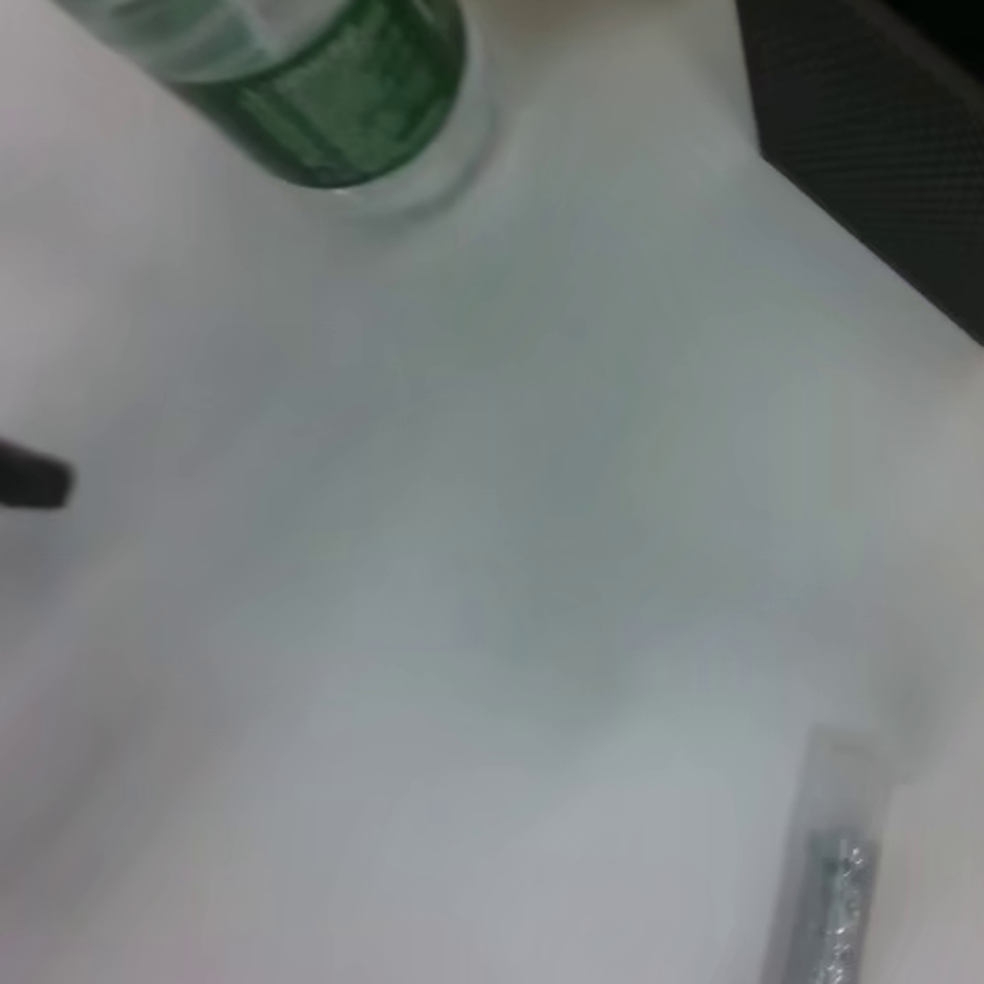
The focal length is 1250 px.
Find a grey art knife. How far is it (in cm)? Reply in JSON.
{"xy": [839, 881], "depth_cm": 25.7}
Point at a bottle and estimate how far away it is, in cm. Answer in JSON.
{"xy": [326, 73], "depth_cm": 23.6}
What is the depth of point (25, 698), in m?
0.31
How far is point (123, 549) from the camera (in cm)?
30.8
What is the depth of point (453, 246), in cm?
30.3
